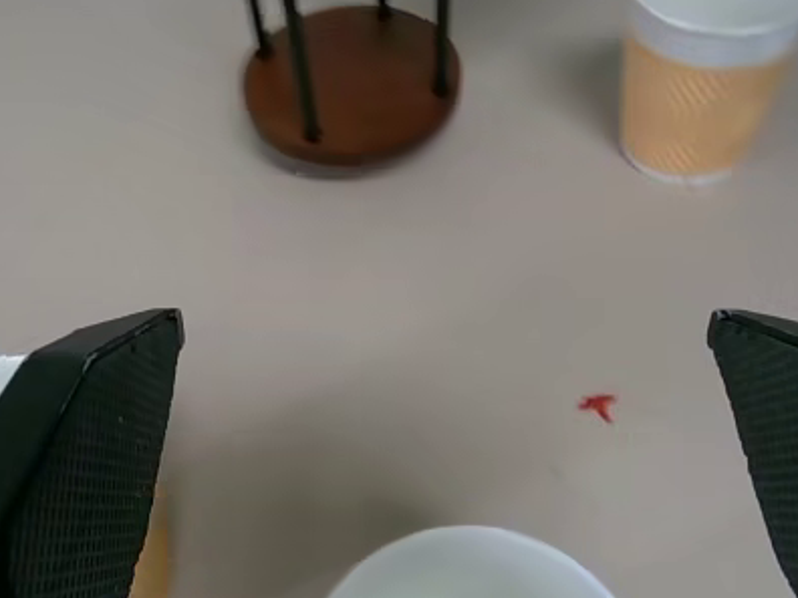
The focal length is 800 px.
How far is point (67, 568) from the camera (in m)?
0.069
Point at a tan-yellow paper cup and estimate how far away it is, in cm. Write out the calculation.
Pixel: (720, 5)
Edge pixels: (626, 55), (789, 63)
Size in the image = √((789 - 626)² + (63 - 55)²) = 163 px
True size ≈ 5.9 cm
Depth = focal length × true size / size in the image = 800 × 5.9 / 163 = 29.0 cm
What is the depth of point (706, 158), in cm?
33.6
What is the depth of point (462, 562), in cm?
18.5
